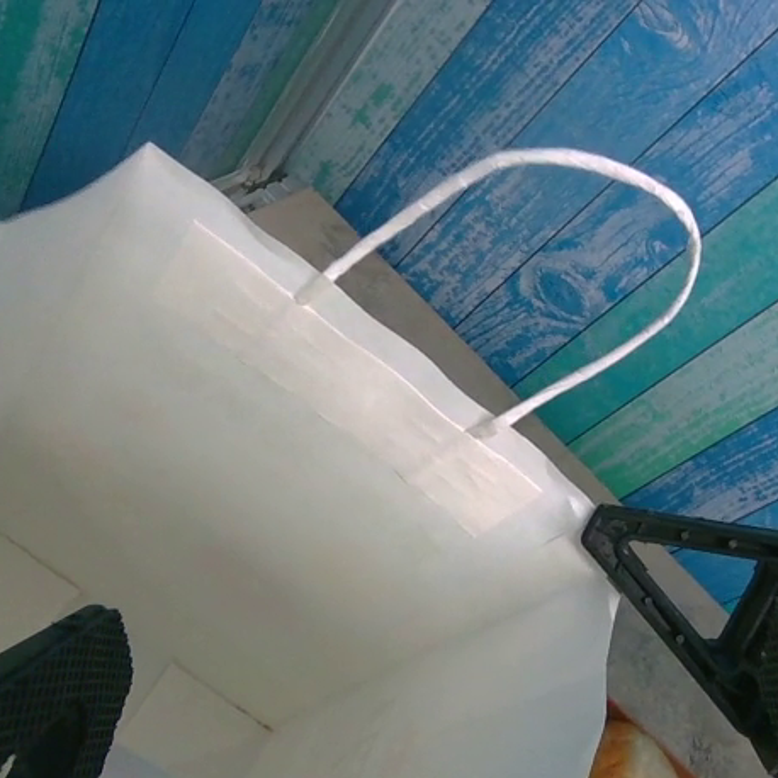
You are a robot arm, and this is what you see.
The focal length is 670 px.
Along the gripper's pointing direction, the bag @ [163, 403] lies ahead of the fingertips by 16 cm.
The bag @ [163, 403] lies to the gripper's left.
